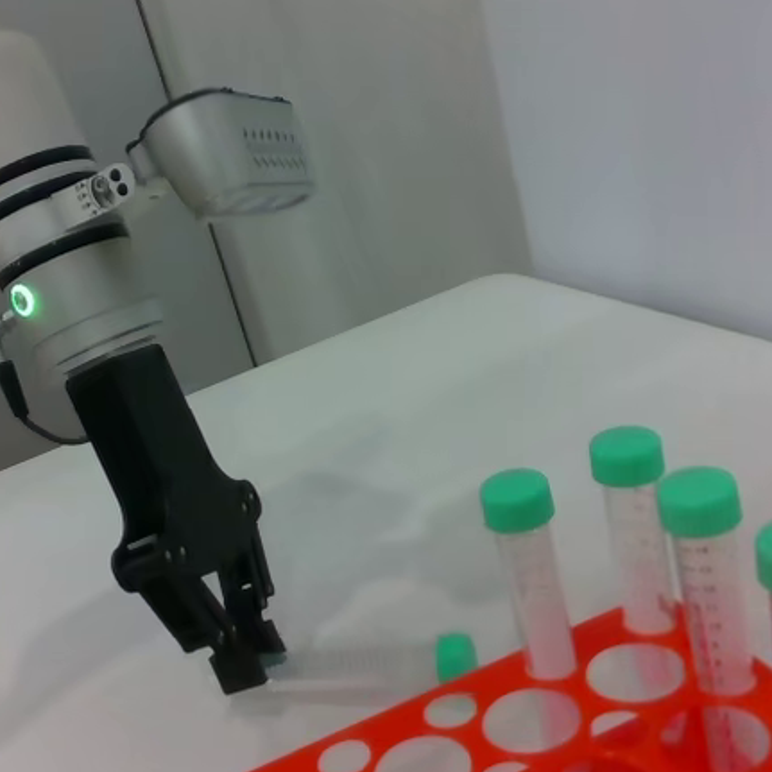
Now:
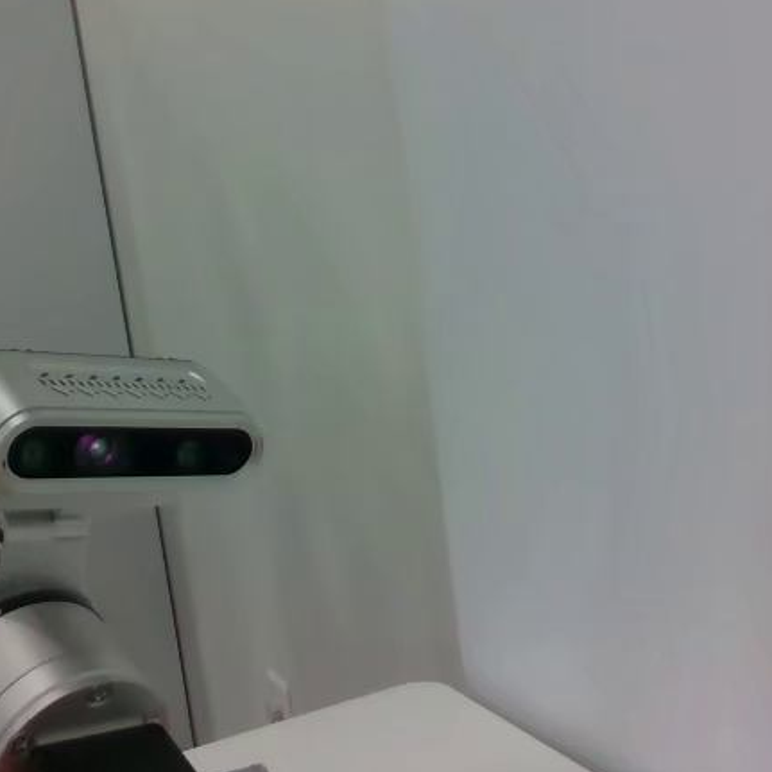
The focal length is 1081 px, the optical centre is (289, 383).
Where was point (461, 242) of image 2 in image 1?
out of view
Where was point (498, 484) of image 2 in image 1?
[552, 55]
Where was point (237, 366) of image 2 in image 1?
[262, 20]
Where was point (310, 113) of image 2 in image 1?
out of view
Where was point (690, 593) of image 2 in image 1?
[760, 111]
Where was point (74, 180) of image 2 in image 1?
out of view
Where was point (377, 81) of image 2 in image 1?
out of view
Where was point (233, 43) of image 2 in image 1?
out of view
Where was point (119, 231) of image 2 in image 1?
out of view
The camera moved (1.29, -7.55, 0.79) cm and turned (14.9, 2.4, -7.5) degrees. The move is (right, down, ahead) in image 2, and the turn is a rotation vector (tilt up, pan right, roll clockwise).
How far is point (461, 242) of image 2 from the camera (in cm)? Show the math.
Same point in image 1: out of view, so can't triangulate
Depth ≈ 79.6 cm
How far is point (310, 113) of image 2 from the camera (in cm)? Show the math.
Same point in image 1: out of view, so can't triangulate
Depth ≈ 115.2 cm
